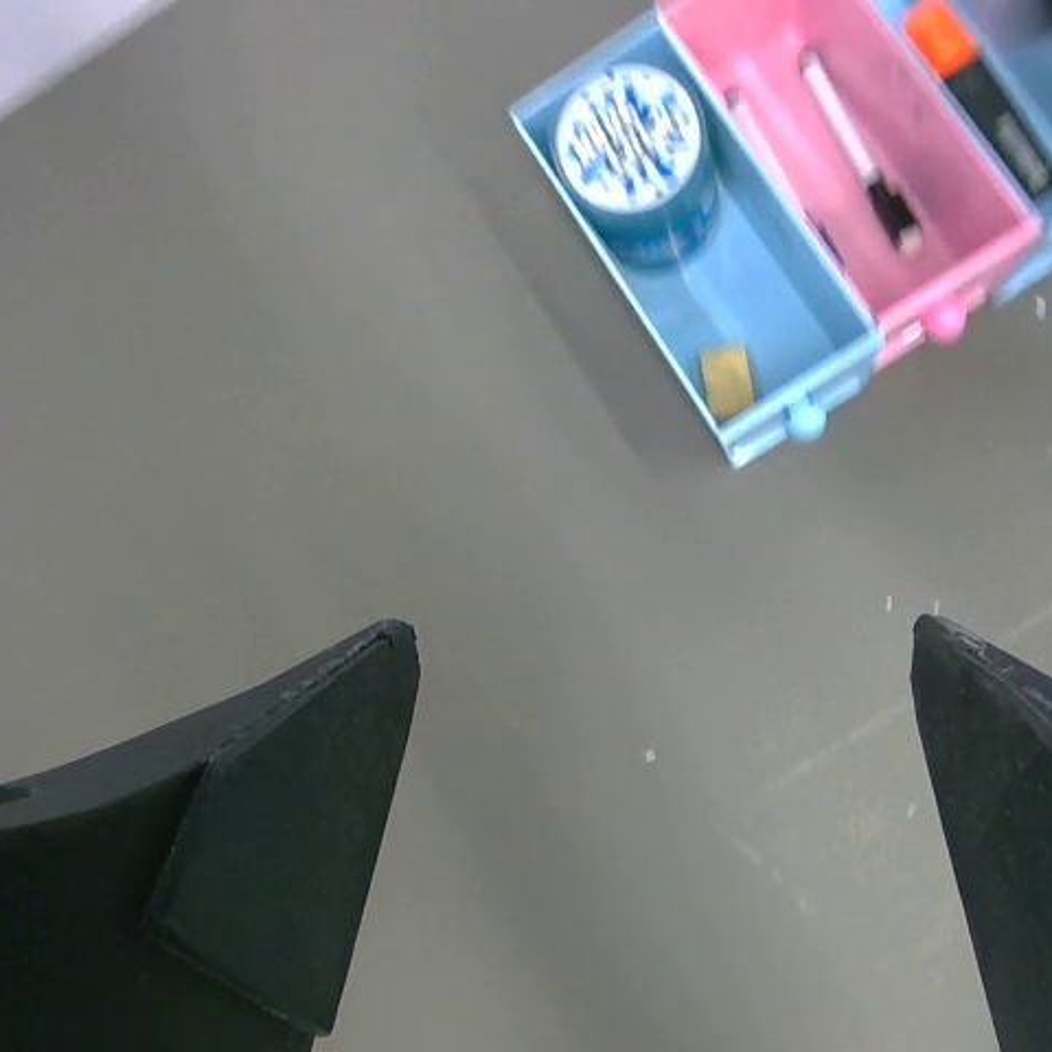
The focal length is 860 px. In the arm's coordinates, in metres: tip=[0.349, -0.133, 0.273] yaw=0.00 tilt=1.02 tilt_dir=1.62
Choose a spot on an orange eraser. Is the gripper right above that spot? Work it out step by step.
Orange eraser: at (936, 31)
Going straight down, the gripper lands at: (718, 649)
Error right in the image ≈ 0.109 m
Error up in the image ≈ 0.285 m
Image right, in the arm's axes = (cos(yaw), sin(yaw)) = (cos(0.00), sin(0.00)) = (1.000, 0.000)
Image up, in the arm's axes = (-sin(yaw), cos(yaw)) = (0.000, 1.000)
Move = error right × image right + error up × image up = 0.109 × (1.000, 0.000) + 0.285 × (0.000, 1.000) = (0.109, 0.285) m
Goal = tip + move = (0.349, -0.133) + (0.109, 0.285) = (0.458, 0.152) m
Length of the move = √(0.109² + 0.285²) = 0.305 m
Lined up (within 0.02 m)? 0.305 ≥ 0.02, so no
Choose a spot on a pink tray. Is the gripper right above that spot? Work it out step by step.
Pink tray: at (741, 44)
Going straight down, the gripper lands at: (718, 649)
Error right in the image ≈ 0.018 m
Error up in the image ≈ 0.286 m
Image right, in the arm's axes = (cos(yaw), sin(yaw)) = (cos(0.00), sin(0.00)) = (1.000, 0.000)
Image up, in the arm's axes = (-sin(yaw), cos(yaw)) = (0.000, 1.000)
Move = error right × image right + error up × image up = 0.018 × (1.000, 0.000) + 0.286 × (0.000, 1.000) = (0.018, 0.286) m
Goal = tip + move = (0.349, -0.133) + (0.018, 0.286) = (0.367, 0.153) m
Length of the move = √(0.018² + 0.286²) = 0.287 m
Lined up (within 0.02 m)? 0.287 ≥ 0.02, so no
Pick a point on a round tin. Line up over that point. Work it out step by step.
Round tin: at (634, 163)
Going straight down, the gripper lands at: (718, 649)
Error right in the image ≈ -0.027 m
Error up in the image ≈ 0.195 m
Image right, in the arm's axes = (cos(yaw), sin(yaw)) = (cos(0.00), sin(0.00)) = (1.000, 0.000)
Image up, in the arm's axes = (-sin(yaw), cos(yaw)) = (0.000, 1.000)
Move = error right × image right + error up × image up = -0.027 × (1.000, 0.000) + 0.195 × (0.000, 1.000) = (-0.027, 0.195) m
Goal = tip + move = (0.349, -0.133) + (-0.027, 0.195) = (0.322, 0.062) m
Length of the move = √((-0.027)² + 0.195²) = 0.197 m
Lined up before moving (within 0.02 m)? 0.197 ≥ 0.02, so no
